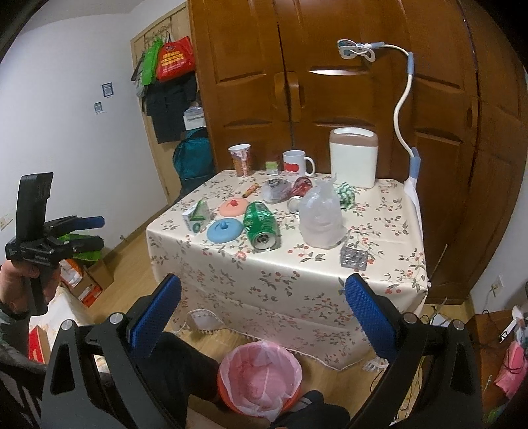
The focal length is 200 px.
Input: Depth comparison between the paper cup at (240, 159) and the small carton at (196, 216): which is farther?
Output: The paper cup.
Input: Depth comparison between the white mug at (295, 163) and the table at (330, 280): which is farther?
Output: The white mug.
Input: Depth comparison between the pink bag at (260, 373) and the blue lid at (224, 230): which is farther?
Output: The pink bag.
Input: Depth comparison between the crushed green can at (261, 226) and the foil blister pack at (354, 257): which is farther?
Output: The crushed green can.
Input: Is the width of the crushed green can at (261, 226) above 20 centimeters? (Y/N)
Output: N.
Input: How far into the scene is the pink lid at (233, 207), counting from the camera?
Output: ~24.1 inches.
